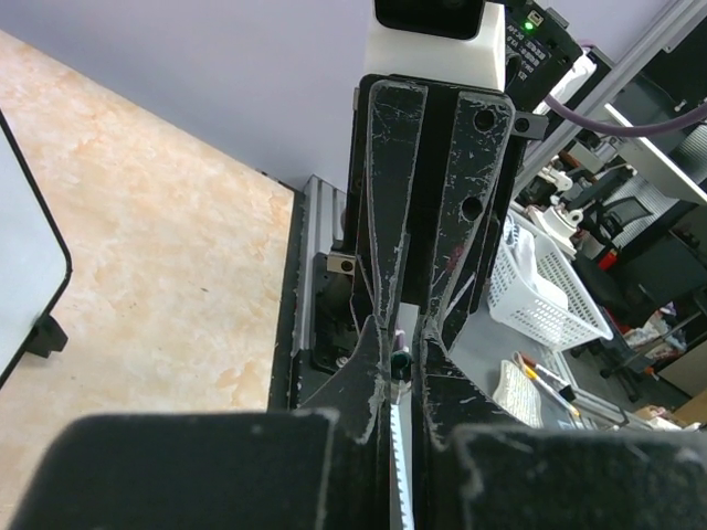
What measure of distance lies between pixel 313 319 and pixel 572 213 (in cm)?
111.4

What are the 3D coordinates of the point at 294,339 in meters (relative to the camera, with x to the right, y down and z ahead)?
(-0.064, 0.083, 0.540)

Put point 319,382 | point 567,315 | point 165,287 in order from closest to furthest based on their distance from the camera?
point 319,382 < point 165,287 < point 567,315

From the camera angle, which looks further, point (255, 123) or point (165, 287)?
point (255, 123)

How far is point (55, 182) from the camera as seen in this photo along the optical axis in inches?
19.62

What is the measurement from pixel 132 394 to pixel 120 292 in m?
0.11

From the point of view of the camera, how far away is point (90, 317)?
418mm

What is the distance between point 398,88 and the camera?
0.18 meters

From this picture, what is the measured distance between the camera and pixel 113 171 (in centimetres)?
55.7

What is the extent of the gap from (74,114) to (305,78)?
30.6 centimetres

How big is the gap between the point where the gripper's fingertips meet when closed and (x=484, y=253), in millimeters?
78

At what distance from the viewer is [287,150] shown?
798 millimetres

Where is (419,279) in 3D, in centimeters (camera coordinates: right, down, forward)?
(2.6, 0.6, 18.5)

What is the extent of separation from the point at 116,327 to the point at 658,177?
3.411 ft

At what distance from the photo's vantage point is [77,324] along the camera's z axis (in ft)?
1.34

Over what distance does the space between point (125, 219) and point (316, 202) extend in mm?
322

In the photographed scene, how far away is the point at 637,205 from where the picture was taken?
167.25 inches

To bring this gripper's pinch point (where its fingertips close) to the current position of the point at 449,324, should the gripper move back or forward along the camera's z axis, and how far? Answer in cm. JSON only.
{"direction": "forward", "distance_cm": 6.2}

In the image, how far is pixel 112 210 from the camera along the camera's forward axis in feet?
1.70

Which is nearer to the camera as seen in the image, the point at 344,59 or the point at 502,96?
the point at 502,96

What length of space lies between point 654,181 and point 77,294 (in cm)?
108.0

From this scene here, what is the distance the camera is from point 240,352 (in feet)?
1.58

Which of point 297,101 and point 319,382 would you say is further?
point 297,101

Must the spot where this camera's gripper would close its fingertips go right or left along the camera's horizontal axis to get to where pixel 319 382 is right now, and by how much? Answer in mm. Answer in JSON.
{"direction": "left", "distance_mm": 22}

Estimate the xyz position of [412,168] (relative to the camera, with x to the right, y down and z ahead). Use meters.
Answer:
(0.023, -0.037, 0.180)

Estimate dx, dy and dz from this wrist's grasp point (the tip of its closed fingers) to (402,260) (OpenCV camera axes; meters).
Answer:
(0.003, -0.021, 0.027)

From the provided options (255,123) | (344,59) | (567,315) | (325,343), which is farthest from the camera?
(567,315)
